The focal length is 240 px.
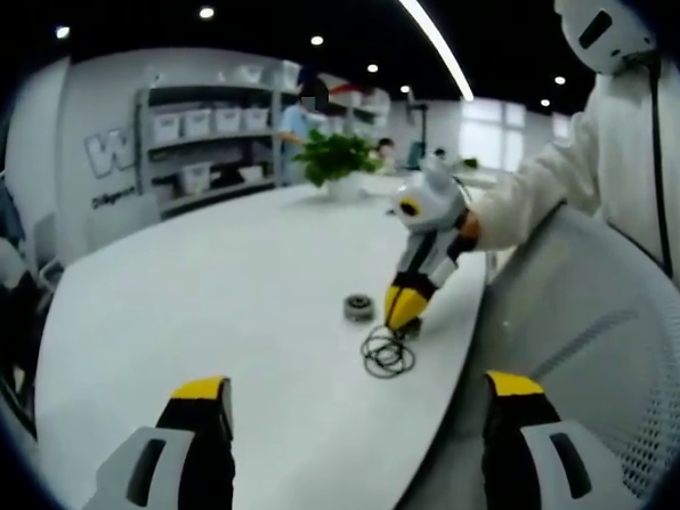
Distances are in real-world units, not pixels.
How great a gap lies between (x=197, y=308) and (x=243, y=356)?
0.14 meters

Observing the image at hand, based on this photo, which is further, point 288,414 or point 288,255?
point 288,255

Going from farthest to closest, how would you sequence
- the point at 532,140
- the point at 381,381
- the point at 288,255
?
the point at 532,140 > the point at 288,255 > the point at 381,381

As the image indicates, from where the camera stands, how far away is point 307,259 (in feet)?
1.58

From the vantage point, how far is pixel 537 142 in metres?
3.22

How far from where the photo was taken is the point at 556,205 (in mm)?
259

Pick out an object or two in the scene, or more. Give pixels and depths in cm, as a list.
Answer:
- green plant [336,158]: 88.8 cm

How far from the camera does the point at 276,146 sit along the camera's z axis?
8.099 ft

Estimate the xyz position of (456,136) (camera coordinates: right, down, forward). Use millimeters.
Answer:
(2394, -2516, 4221)

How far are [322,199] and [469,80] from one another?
4.76 meters

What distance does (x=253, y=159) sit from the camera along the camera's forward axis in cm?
283.1

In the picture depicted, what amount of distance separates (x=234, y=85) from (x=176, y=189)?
4.100 feet

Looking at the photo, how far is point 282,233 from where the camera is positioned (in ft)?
2.10

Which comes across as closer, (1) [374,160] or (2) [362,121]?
(1) [374,160]

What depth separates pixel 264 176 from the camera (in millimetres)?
2755

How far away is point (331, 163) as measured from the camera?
2.952 ft

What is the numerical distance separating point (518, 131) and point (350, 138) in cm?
476.0

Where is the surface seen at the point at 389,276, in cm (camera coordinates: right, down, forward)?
(8.6, 3.7, 41.4)
